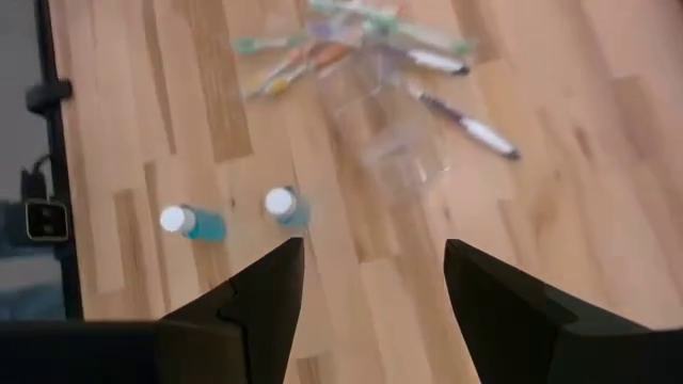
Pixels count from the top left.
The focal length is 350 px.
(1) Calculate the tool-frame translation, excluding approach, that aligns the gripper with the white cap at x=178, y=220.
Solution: Move 15.3 centimeters left and 7.2 centimeters down.
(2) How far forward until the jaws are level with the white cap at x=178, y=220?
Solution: Still 17.7 centimeters.
